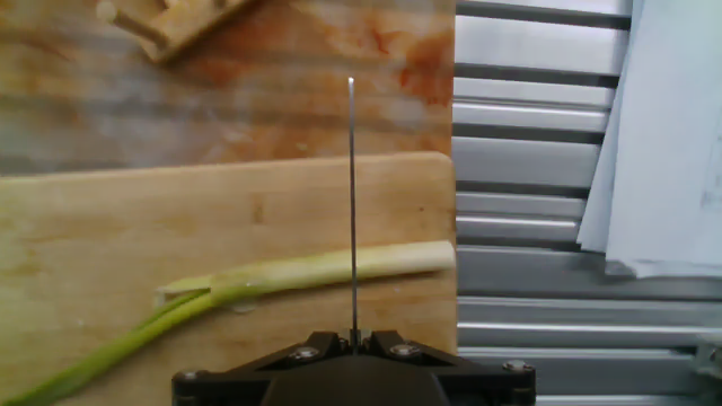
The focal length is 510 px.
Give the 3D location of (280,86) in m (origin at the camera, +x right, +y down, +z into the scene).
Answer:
(-0.056, -0.075, 0.342)

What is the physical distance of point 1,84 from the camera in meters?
0.318

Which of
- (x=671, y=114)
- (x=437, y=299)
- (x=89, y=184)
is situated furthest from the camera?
(x=671, y=114)

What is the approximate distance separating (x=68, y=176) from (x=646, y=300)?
418 mm

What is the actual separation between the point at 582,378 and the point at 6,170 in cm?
43.1

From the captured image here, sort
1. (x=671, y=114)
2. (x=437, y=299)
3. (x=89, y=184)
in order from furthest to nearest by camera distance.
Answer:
(x=671, y=114)
(x=437, y=299)
(x=89, y=184)

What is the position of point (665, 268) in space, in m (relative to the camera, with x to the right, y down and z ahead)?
(0.231, 0.054, 0.393)

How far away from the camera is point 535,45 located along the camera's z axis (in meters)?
0.365

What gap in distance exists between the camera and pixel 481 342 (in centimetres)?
38.1

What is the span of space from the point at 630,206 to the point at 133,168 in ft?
1.163

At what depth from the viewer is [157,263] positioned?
0.327 metres

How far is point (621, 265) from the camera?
1.273 feet

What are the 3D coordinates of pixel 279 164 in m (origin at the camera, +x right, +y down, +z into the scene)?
(-0.056, -0.022, 0.333)

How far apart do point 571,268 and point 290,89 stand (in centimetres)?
24.5

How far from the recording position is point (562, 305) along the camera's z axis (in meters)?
0.388

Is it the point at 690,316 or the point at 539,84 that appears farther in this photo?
the point at 690,316

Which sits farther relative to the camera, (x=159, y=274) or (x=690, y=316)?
(x=690, y=316)

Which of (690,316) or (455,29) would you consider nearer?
(455,29)

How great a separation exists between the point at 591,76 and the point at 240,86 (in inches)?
9.86

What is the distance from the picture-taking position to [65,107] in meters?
0.325

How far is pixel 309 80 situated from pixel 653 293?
30.6 cm

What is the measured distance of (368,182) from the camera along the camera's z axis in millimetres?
341

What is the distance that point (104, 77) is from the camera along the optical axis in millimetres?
326
